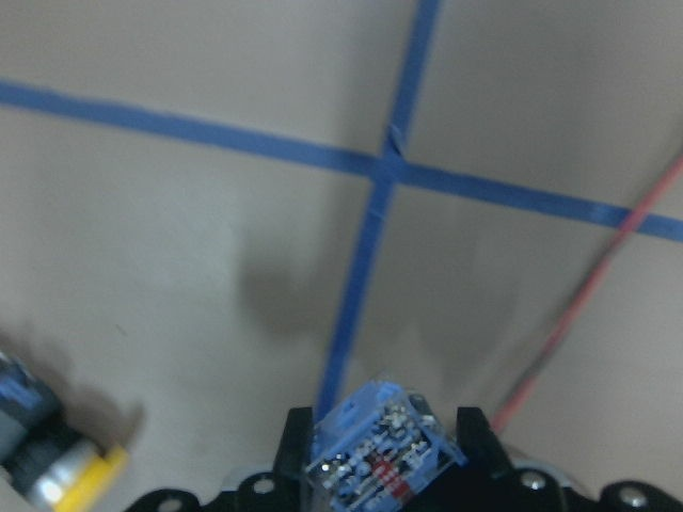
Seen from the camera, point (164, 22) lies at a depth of 7.7 in.
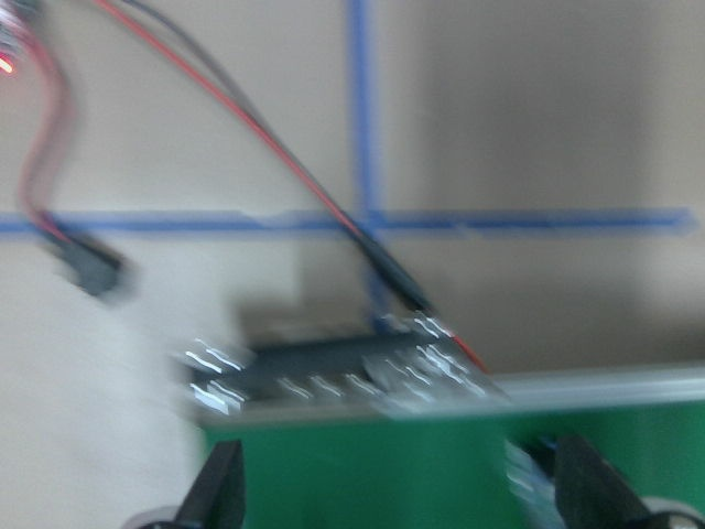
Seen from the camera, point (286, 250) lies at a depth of 10.8 in.
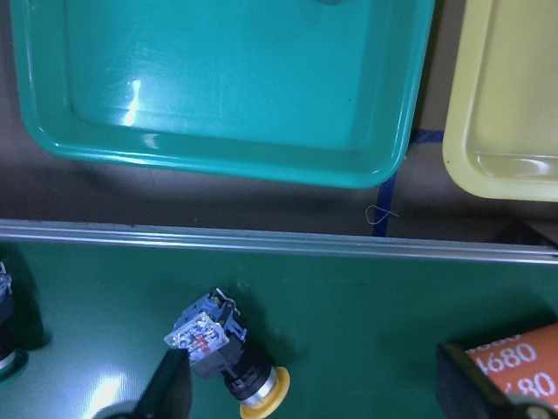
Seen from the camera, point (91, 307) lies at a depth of 10.1 in.
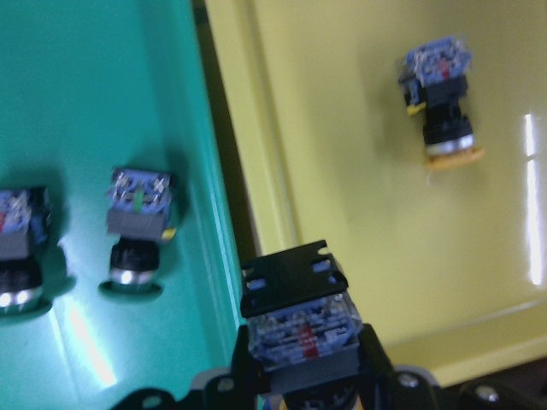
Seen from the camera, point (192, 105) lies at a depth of 9.0 in.
